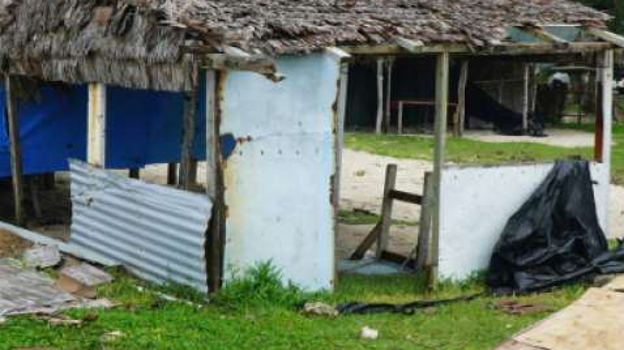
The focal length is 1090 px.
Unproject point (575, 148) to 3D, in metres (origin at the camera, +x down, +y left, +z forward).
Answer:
(-0.58, -5.66, 23.18)

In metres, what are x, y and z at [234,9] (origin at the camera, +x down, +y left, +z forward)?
(-1.40, 0.65, 9.29)

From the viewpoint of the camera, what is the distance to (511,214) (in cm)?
1064

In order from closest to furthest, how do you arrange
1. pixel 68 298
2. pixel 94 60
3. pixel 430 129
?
pixel 68 298 → pixel 94 60 → pixel 430 129

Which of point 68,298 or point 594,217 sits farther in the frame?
point 594,217

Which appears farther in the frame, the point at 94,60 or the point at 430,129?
the point at 430,129

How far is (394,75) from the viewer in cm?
2739

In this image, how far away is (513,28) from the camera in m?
10.8

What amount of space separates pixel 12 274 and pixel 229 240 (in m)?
1.82

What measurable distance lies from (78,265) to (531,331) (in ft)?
17.1

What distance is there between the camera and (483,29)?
10.3m

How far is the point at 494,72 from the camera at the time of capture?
27470 millimetres

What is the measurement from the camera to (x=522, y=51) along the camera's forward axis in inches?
417

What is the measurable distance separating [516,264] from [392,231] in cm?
299

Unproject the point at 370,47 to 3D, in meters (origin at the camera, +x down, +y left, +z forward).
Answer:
(-1.11, -0.51, 9.53)

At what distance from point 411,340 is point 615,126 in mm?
20944

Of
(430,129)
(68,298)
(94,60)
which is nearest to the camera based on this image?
(68,298)

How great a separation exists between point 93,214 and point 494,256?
150 inches

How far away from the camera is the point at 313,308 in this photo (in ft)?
28.7

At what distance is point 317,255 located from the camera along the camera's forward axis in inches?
366

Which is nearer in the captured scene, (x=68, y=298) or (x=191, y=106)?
(x=68, y=298)

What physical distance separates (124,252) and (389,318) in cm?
254

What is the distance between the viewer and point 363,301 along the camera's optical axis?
9313 millimetres
